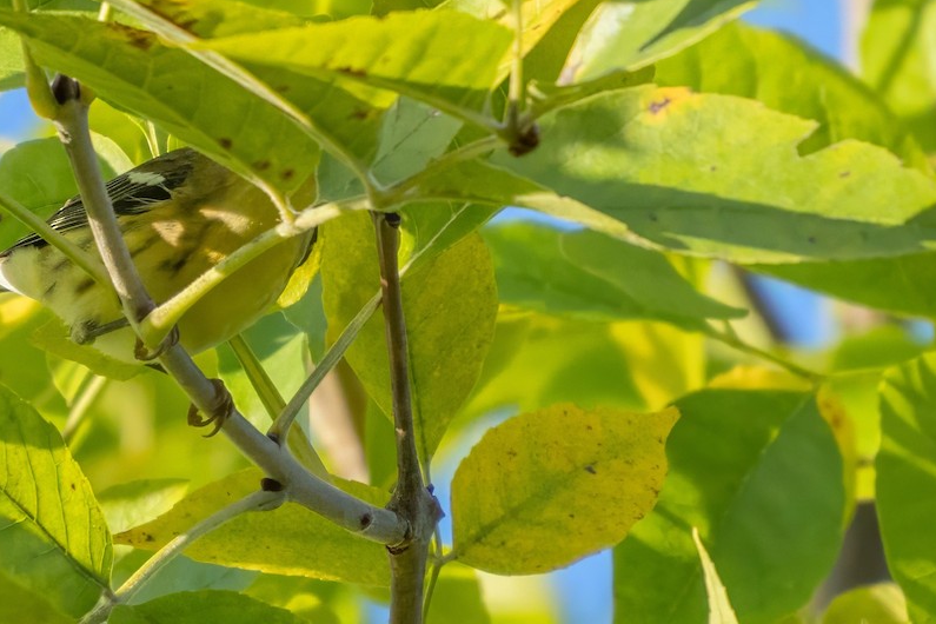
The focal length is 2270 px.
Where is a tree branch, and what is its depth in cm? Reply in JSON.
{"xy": [184, 364], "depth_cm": 56.8}
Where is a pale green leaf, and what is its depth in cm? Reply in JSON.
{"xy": [742, 180], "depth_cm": 48.8}
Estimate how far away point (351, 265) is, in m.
0.67
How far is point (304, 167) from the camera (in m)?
0.53
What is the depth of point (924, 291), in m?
0.79
